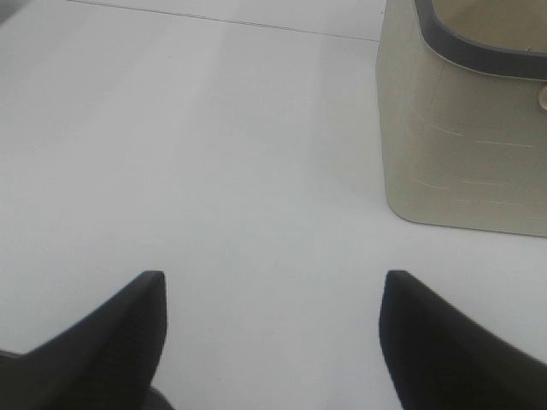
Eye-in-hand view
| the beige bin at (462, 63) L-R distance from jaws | 0.14 m to the right |
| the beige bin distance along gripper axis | 0.21 m |
